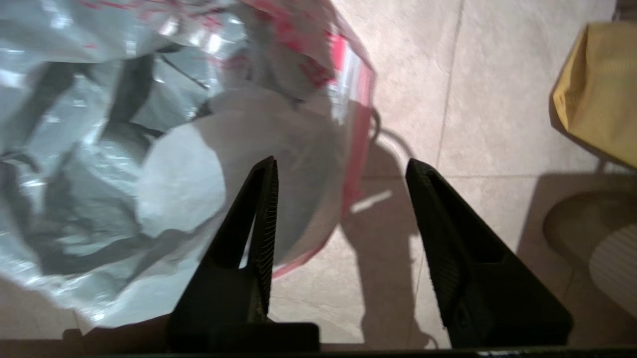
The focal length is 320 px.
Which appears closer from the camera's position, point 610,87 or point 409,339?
point 610,87

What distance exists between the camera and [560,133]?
49.1 cm

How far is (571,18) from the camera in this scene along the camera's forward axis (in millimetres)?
431

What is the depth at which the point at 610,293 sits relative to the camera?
457 millimetres

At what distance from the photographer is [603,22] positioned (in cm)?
42.4

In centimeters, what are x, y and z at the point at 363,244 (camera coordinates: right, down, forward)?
(7.3, 11.1, 54.3)

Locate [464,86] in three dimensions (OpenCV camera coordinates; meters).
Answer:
(0.206, -0.134, 0.456)

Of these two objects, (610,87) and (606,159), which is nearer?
(610,87)

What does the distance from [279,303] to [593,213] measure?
53.1 centimetres

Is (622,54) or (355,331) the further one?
(355,331)

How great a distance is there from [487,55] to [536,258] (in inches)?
15.09

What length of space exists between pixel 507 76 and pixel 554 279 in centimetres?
41.2

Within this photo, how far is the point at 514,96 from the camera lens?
466 mm

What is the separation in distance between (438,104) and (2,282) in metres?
0.75

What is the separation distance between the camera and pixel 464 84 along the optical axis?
17.94 inches

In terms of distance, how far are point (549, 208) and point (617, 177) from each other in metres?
0.12

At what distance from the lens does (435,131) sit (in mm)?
478

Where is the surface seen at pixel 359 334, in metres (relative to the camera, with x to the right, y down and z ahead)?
(0.076, 0.304, 0.620)

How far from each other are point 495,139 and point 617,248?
21.9 cm

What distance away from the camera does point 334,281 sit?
1.863ft

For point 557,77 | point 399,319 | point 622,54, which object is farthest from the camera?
point 399,319

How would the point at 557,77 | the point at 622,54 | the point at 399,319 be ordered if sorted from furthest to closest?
the point at 399,319, the point at 557,77, the point at 622,54

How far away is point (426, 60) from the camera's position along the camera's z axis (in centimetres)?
44.0
